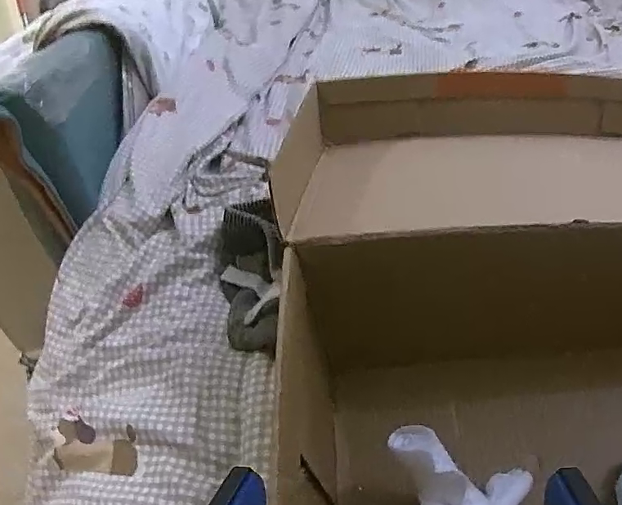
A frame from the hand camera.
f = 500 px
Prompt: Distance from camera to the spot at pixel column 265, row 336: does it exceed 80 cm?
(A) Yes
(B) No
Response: B

